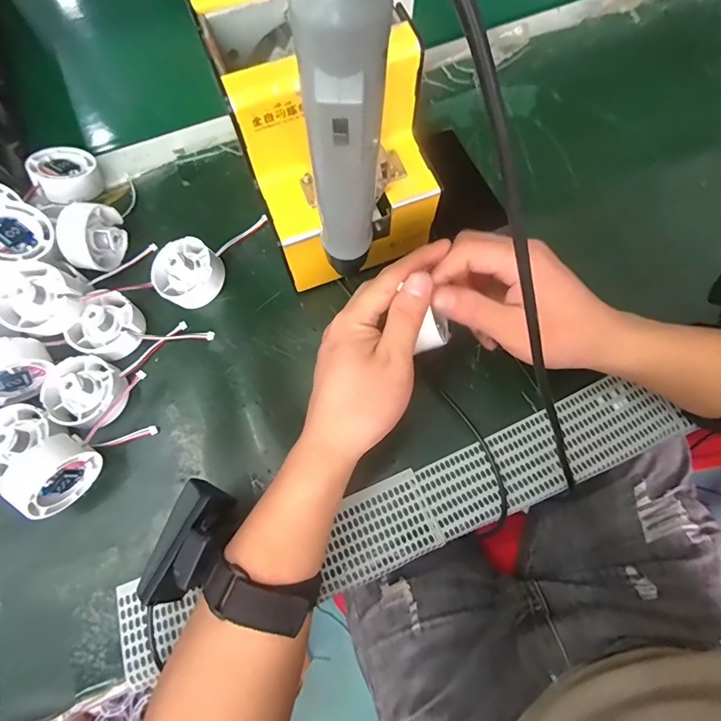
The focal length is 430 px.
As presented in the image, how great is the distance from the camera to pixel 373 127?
0.172 m

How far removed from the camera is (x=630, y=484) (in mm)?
446

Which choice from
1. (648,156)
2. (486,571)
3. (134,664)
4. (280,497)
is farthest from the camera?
(486,571)

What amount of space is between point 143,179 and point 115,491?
0.939ft

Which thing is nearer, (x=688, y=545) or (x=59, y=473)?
(x=59, y=473)

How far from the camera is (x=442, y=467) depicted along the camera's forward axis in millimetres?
326

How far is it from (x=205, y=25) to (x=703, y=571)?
0.620m

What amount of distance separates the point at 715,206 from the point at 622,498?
29.9cm

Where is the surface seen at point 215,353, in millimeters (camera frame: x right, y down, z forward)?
(-119, -6, 349)

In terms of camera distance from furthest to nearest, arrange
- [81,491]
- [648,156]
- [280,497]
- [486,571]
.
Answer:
[486,571]
[648,156]
[81,491]
[280,497]

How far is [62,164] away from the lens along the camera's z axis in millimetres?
384

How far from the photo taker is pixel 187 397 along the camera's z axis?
1.121ft

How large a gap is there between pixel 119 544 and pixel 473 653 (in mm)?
331

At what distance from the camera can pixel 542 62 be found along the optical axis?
17.49 inches

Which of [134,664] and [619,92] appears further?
[619,92]

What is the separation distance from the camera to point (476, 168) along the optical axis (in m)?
0.406

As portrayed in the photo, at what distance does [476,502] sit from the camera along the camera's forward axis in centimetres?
31.7

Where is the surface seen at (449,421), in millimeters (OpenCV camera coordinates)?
(70, 48, 337)

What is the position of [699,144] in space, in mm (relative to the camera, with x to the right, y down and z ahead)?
(334, -213, 421)

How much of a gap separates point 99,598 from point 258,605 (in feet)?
0.484

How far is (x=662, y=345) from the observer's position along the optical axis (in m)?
0.276

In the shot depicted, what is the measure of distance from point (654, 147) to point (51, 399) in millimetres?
586

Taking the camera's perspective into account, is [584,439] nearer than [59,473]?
No
